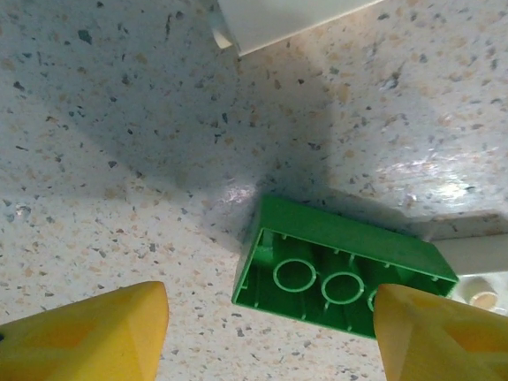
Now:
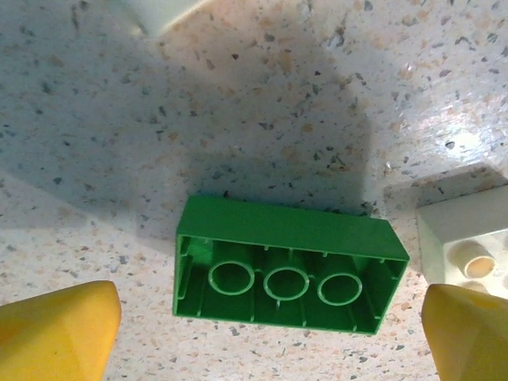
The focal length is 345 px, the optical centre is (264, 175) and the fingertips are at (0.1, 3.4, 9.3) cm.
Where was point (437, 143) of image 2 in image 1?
[460, 186]
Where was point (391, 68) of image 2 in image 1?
[433, 114]
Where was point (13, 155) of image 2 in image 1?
[78, 134]
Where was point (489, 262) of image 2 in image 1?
[493, 299]
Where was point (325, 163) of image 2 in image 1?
[358, 188]
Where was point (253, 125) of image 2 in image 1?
[302, 143]
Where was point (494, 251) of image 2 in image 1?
[498, 289]
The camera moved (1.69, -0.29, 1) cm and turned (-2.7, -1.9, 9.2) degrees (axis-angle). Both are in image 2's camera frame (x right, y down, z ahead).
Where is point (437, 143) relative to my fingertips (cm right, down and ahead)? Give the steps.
In image 1: (460, 186)
Lens distortion: small
Corrected for the turn = (460, 186) rotated by (2.7, 1.9, -9.2) degrees = (474, 137)
Shift in x = 474 - 437 = 37 px
Pixels from centre = 474 - 264 = 210 px
Depth = (focal length · move right - pixels from centre · move ahead) / shift = (345 · 1.69 - 210 · 1) / 37 = (583.05 - 210) / 37 = 373.05 / 37 = 10.1 cm
Right of the camera = (x - centre x) · depth / focal length = (437 - 264) · 10.1 / 345 = 5.1 cm
Down from the camera = (y - centre y) · depth / focal length = (143 - 175) · 10.1 / 345 = -0.9 cm
Offset = (right, down, depth) - fingertips = (5.1, -0.9, 10.1) - (0.1, 3.4, 9.3) = (5.0, -4.3, 0.8) cm
Would the fingertips close on that exact spot? no
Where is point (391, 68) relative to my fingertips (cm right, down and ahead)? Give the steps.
In image 1: (433, 114)
Lens distortion: small
Corrected for the turn = (433, 114) rotated by (2.7, 1.9, -9.2) degrees = (436, 68)
Shift in x = 436 - 391 = 45 px
Pixels from centre = 436 - 264 = 172 px
Depth = (focal length · move right - pixels from centre · move ahead) / shift = (345 · 1.69 - 172 · 1) / 45 = (583.05 - 172) / 45 = 411.05 / 45 = 9.1 cm
Right of the camera = (x - centre x) · depth / focal length = (391 - 264) · 9.1 / 345 = 3.3 cm
Down from the camera = (y - centre y) · depth / focal length = (68 - 175) · 9.1 / 345 = -2.8 cm
Offset = (right, down, depth) - fingertips = (3.3, -2.8, 9.1) - (0.1, 3.4, 9.3) = (3.2, -6.2, -0.2) cm
Would the fingertips close on that exact spot? no
